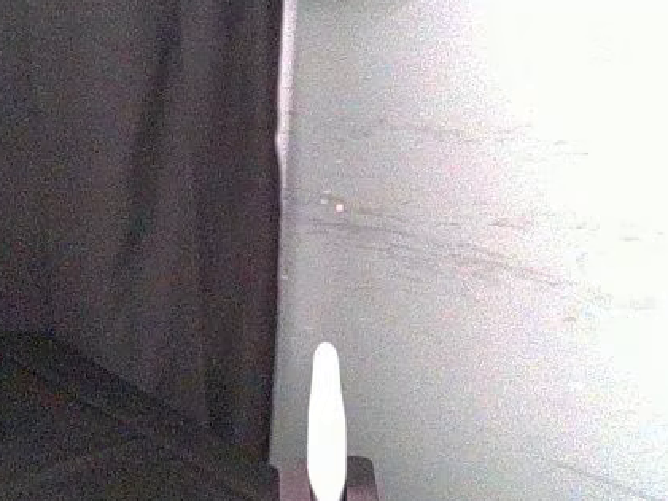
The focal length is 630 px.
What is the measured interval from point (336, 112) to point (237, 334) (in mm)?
326

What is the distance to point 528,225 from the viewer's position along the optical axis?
0.67 metres

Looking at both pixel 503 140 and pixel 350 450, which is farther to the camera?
pixel 350 450

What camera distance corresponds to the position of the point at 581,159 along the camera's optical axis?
0.63 m

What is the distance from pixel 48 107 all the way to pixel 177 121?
0.16 metres

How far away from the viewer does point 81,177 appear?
0.75 meters

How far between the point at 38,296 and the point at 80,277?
0.06 meters

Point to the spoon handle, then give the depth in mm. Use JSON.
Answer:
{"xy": [322, 423], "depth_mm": 154}

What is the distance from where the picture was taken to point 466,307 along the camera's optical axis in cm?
72.3

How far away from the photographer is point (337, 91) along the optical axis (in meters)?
0.79

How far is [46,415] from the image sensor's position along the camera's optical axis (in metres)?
0.57

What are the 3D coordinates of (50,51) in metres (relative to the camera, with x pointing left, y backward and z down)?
(0.326, -0.690, -0.229)

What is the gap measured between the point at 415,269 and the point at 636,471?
302 millimetres

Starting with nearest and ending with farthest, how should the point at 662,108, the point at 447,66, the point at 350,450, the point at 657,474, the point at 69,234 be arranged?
the point at 662,108 < the point at 657,474 < the point at 447,66 < the point at 69,234 < the point at 350,450

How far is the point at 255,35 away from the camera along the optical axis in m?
0.79

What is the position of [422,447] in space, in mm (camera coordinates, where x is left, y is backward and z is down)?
(-107, -782, 242)

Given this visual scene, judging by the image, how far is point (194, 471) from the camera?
0.51 m

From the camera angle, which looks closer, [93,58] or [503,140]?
[503,140]
